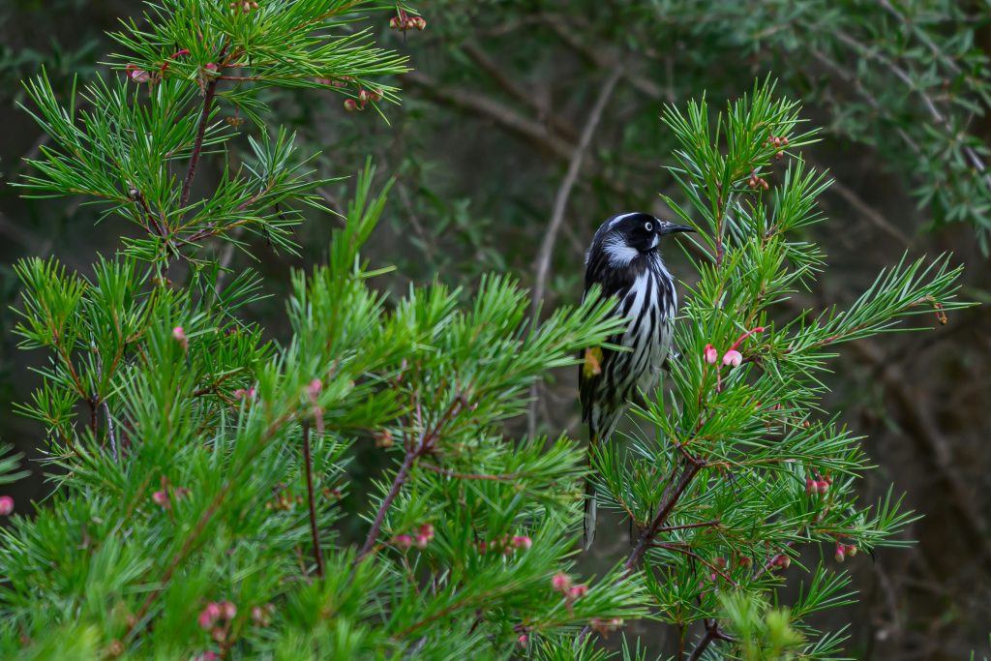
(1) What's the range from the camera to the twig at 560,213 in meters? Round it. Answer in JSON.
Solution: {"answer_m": 0.95}
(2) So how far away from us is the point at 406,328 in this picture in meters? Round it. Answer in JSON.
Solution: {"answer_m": 0.51}
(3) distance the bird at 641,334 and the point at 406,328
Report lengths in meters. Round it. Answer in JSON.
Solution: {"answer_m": 0.39}
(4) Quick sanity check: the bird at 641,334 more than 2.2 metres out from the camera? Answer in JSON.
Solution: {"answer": false}
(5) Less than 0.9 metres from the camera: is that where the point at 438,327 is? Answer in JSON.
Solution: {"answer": true}
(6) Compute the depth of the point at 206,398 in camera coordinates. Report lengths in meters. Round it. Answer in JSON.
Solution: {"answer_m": 0.58}
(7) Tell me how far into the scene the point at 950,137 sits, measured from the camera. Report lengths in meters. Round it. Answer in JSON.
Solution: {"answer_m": 0.88}
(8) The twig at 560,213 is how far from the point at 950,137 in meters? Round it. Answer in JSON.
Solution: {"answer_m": 0.23}
